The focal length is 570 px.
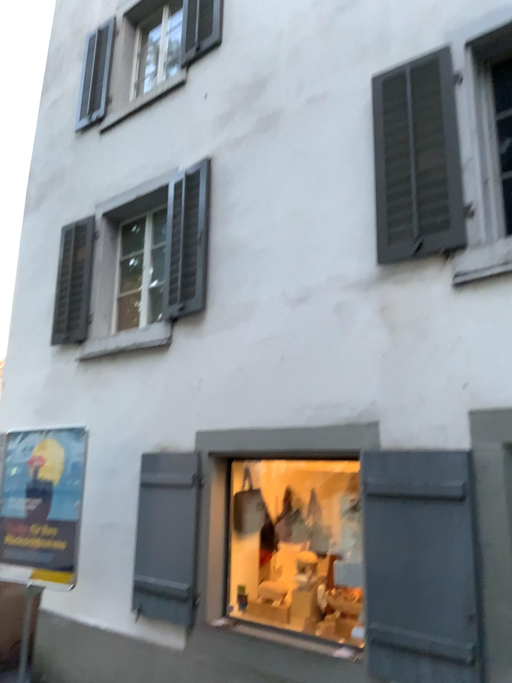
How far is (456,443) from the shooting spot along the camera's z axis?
310cm

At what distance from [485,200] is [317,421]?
1.74 metres

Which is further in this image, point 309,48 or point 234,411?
point 309,48

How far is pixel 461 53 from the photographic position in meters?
3.65

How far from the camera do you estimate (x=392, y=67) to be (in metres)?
3.95

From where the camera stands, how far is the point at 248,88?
493 centimetres

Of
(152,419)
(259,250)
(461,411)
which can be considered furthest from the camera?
(152,419)

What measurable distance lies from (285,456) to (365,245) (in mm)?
1558

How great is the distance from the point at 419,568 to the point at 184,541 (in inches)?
73.5

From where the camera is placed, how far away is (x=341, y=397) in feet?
12.0

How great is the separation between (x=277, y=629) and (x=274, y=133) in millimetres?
3692

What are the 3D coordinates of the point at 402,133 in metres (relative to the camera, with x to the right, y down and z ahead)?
(0.96, -1.30, 3.70)

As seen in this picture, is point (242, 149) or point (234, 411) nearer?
point (234, 411)

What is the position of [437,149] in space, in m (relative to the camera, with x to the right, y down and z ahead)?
(1.13, -1.14, 3.53)

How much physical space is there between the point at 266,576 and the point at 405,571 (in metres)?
1.64

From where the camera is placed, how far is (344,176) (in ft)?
13.2

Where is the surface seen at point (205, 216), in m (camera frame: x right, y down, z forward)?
(-0.42, -1.01, 4.88)

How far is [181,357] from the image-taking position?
4.77 metres

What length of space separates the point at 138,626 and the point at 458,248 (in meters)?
3.59

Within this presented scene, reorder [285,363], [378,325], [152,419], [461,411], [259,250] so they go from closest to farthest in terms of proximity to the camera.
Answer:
[461,411], [378,325], [285,363], [259,250], [152,419]

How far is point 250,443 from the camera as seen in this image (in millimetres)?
4094

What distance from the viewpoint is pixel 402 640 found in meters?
3.01

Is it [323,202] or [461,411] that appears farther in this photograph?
[323,202]
